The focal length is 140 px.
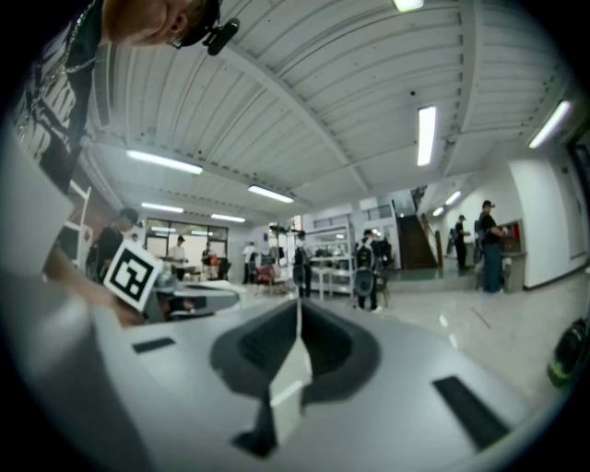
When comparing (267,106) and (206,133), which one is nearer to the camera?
(267,106)

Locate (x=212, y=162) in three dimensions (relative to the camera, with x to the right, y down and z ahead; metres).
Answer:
(-1.680, -1.315, 2.212)

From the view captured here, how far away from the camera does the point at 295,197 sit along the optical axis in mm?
4090

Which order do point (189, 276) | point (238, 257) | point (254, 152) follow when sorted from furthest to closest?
point (238, 257) → point (189, 276) → point (254, 152)

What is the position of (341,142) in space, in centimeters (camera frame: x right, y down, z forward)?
(67.9, -146.7, 198.7)

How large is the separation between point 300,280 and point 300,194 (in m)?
2.423

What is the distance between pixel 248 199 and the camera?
4059 millimetres

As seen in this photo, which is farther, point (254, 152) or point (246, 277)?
point (246, 277)

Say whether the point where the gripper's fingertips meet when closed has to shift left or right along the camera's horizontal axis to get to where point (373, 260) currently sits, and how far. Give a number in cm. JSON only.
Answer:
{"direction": "right", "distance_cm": 128.2}

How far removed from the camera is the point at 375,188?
3465 millimetres

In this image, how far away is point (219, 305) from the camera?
18.1 cm

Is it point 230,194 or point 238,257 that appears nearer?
point 230,194

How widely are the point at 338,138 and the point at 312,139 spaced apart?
430mm

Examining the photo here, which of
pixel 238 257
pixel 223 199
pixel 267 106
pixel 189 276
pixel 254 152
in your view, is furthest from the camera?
pixel 238 257

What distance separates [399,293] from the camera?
9.140 feet

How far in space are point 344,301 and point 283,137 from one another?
347.8 centimetres

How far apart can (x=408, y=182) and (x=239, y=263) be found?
20.659ft

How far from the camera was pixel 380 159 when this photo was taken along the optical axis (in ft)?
7.691

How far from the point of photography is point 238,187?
3289 mm

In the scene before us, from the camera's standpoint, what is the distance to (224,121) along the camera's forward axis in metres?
1.422

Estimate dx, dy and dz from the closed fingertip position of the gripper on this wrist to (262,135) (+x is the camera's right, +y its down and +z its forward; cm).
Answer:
(-56.7, -149.5, 168.9)

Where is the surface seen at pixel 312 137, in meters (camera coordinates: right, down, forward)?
(0.183, -1.460, 1.900)

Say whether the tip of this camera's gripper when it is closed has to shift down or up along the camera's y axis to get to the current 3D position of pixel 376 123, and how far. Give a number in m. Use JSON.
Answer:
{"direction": "up", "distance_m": 1.614}

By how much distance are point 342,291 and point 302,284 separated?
1163 millimetres

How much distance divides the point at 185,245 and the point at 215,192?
273.7 centimetres

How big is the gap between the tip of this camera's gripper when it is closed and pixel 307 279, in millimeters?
2966

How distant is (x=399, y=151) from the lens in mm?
2059
